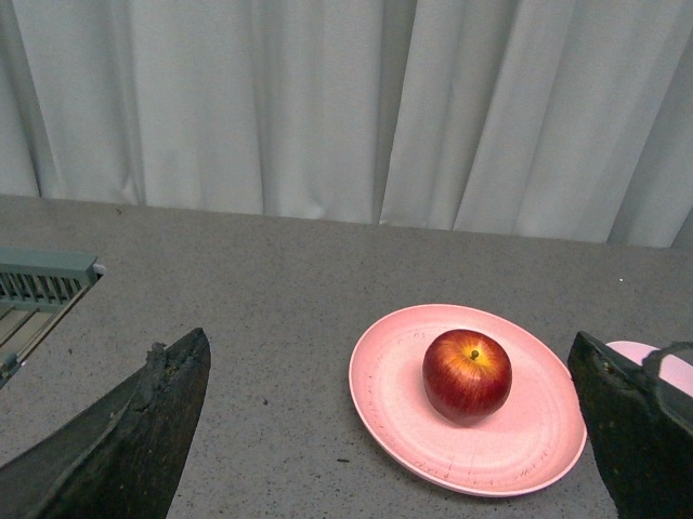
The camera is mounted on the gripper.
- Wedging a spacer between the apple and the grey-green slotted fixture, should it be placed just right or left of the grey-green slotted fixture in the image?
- Right.
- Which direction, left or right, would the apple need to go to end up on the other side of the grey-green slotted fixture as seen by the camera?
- Left.
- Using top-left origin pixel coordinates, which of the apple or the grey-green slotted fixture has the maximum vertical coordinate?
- The apple.
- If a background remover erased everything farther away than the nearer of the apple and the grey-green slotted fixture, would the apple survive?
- Yes.
